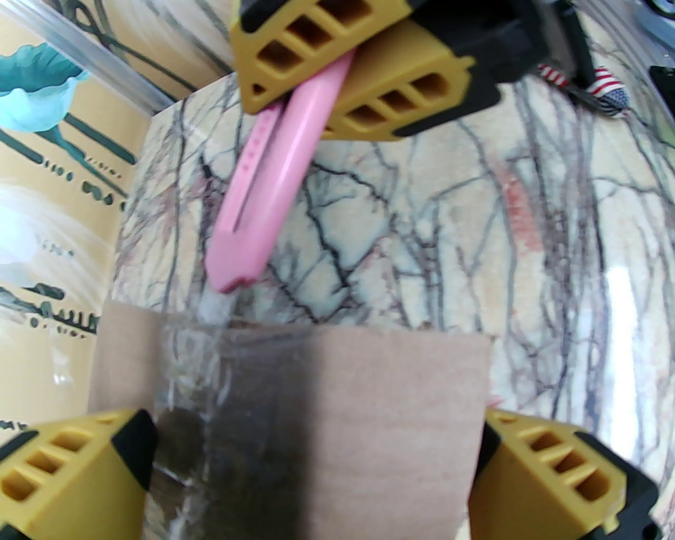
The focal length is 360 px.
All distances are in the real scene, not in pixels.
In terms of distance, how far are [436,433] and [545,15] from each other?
0.107 metres

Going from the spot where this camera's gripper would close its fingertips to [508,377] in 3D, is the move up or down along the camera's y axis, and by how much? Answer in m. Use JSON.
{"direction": "down", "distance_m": 0.033}

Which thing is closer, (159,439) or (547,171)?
(159,439)

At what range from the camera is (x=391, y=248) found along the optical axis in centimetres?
26.4

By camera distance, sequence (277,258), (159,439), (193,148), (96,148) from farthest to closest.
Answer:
(96,148) → (193,148) → (277,258) → (159,439)

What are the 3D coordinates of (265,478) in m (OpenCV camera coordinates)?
(-0.010, 0.054, 0.074)

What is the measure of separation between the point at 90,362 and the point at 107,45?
509 mm

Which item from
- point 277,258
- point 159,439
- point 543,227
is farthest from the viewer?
point 277,258

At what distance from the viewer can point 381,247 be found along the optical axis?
0.268 m

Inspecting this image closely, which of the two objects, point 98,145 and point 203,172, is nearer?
point 203,172

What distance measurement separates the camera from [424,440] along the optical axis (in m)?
0.064

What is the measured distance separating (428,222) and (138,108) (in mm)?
555

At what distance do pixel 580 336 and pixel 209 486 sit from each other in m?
0.233

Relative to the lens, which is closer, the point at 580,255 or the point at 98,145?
the point at 580,255

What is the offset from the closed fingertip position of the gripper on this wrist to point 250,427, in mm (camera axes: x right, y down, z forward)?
(-9, -4, -12)

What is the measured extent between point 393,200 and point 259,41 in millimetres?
220

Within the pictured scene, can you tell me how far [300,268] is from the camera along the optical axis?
298 mm

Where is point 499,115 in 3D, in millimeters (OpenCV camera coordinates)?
(167, -125, 250)

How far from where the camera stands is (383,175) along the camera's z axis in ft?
0.941

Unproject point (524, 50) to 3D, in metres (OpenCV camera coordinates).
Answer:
(0.054, -0.051, 0.061)

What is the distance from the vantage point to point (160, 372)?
97mm

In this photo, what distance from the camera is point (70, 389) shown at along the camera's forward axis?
1.225 ft

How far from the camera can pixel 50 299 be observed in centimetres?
37.5

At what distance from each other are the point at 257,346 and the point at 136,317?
0.164ft

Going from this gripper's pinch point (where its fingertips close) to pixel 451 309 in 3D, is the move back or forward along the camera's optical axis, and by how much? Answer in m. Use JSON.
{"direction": "forward", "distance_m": 0.137}

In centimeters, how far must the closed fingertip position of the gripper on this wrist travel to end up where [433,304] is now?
17.3

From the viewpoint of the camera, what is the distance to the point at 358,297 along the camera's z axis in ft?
0.869
